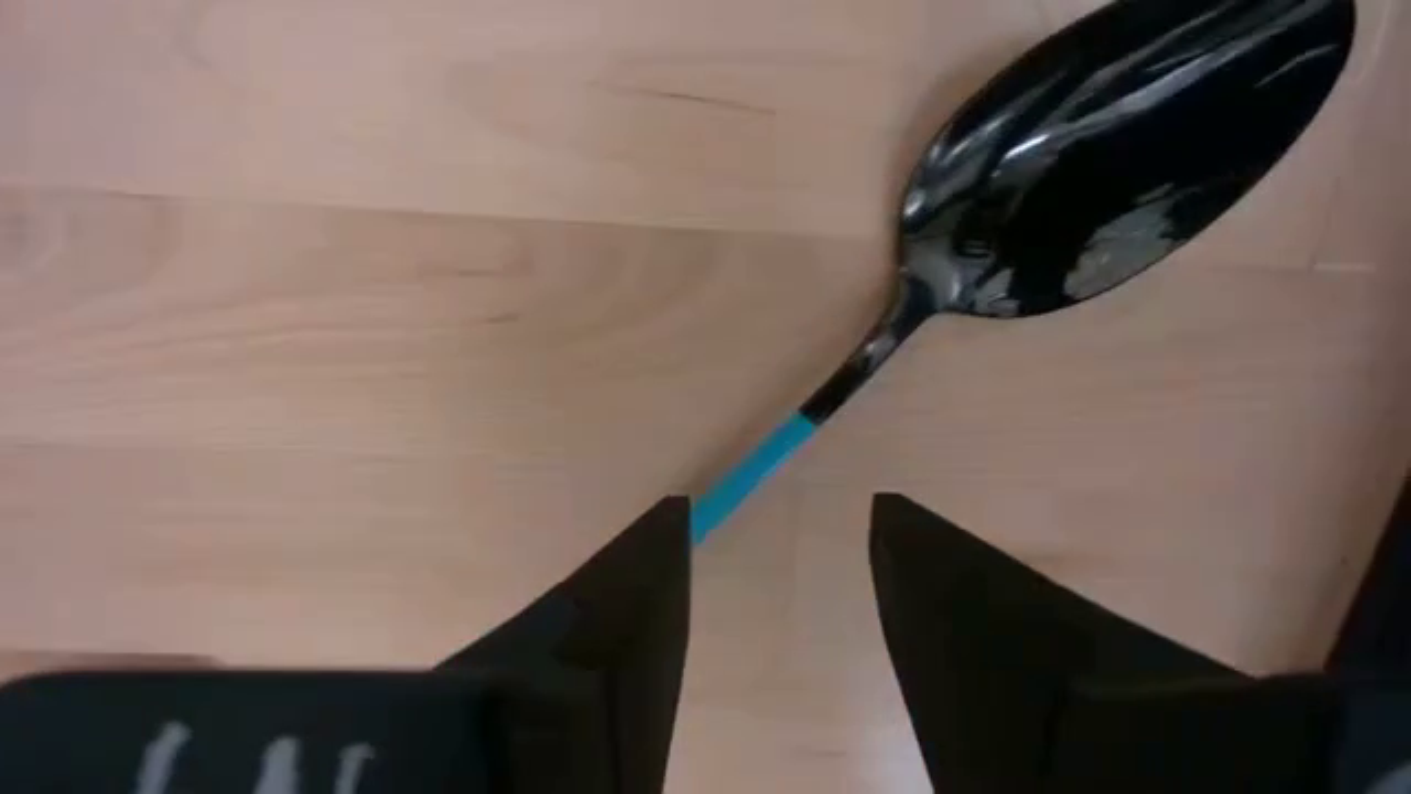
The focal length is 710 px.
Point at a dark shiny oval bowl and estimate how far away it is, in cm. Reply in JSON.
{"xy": [1037, 188], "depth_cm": 10.7}
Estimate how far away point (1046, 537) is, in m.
0.150
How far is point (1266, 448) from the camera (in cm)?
14.4
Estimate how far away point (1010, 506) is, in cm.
14.7
